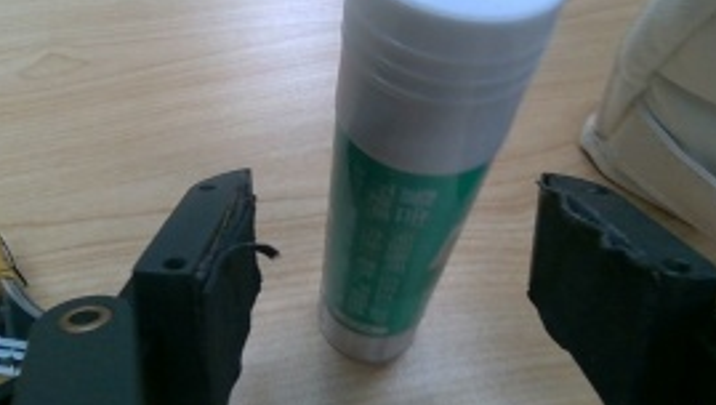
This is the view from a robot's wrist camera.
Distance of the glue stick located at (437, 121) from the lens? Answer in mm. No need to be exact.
71
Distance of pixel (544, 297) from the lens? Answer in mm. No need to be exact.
87
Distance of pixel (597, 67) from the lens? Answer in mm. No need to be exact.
206
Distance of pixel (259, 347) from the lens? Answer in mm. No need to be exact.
136
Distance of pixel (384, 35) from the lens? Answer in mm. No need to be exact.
64
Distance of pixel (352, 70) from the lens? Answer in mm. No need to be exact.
72
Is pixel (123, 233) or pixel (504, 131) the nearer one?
pixel (504, 131)
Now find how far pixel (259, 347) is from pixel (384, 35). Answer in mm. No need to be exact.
93
